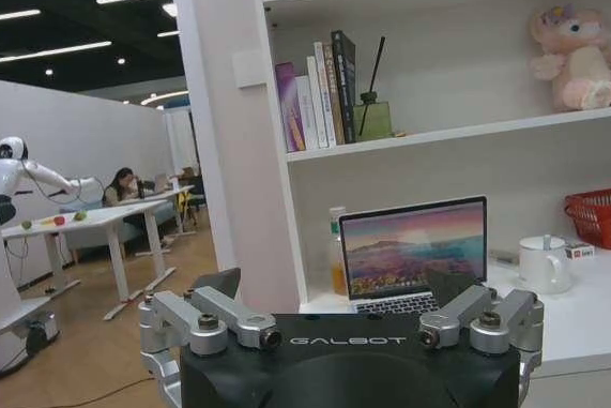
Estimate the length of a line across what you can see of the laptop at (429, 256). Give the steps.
Real size ≈ 29.4 cm
Edges: (345, 268), (486, 249)
Apparent size = √((486 - 345)² + (268 - 249)²) = 142 px
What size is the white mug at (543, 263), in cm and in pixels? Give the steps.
Real size ≈ 11.5 cm
Edges: (541, 237), (546, 293)
Apparent size = √((546 - 541)² + (293 - 237)²) = 56 px
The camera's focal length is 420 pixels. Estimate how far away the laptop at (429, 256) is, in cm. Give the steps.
Distance = focal length × real size / apparent size = 420 × 29.4 / 142 = 87.0 cm
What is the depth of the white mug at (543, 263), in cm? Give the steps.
Distance = focal length × real size / apparent size = 420 × 11.5 / 56 = 86.2 cm
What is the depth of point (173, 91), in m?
5.959
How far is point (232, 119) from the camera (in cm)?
116.8
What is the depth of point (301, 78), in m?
0.959
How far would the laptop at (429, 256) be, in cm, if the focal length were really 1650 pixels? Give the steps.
Distance = focal length × real size / apparent size = 1650 × 29.4 / 142 = 341.6 cm
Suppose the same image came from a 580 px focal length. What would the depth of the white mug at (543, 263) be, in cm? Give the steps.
Distance = focal length × real size / apparent size = 580 × 11.5 / 56 = 119.1 cm
